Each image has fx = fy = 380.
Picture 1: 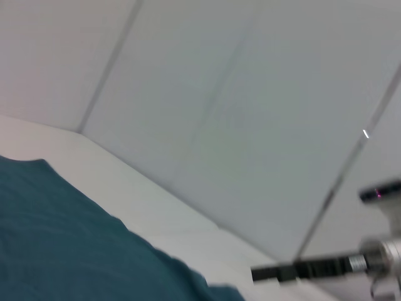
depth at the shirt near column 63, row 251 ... 491mm
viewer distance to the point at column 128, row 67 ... 1196mm
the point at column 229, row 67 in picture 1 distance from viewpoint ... 1028mm
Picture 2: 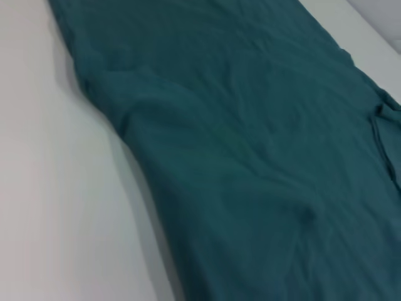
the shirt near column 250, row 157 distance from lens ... 316mm
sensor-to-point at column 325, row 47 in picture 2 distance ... 645mm
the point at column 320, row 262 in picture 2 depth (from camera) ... 274mm
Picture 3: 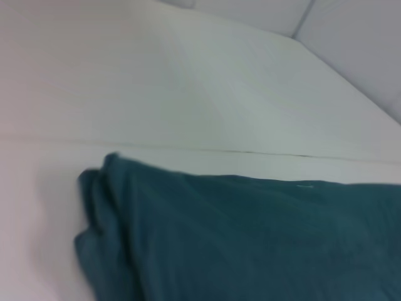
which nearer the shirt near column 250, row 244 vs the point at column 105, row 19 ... the shirt near column 250, row 244
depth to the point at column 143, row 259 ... 251mm
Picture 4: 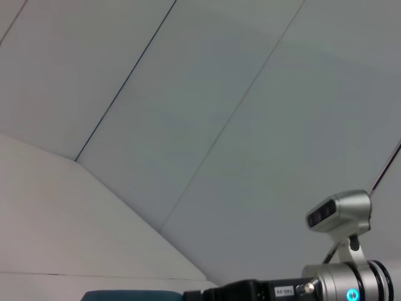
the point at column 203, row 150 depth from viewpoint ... 1035mm
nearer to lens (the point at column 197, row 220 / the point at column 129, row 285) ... the point at column 129, row 285
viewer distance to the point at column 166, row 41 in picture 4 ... 1203mm
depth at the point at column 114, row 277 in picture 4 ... 600mm
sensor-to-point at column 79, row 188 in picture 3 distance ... 333mm
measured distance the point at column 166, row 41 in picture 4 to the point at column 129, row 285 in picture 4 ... 819mm
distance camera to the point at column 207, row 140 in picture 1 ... 1026mm
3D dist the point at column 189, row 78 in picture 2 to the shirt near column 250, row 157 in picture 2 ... 95mm
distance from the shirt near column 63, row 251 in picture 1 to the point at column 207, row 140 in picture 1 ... 592mm
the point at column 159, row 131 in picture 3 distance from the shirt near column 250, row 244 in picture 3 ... 180mm
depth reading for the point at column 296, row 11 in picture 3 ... 1160mm
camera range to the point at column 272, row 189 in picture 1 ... 913mm
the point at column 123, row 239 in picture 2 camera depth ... 207mm
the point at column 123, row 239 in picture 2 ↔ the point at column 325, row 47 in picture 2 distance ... 554mm
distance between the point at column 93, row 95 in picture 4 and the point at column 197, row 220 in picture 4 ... 500mm
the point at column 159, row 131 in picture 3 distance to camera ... 460mm
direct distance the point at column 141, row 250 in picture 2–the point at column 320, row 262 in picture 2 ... 137mm
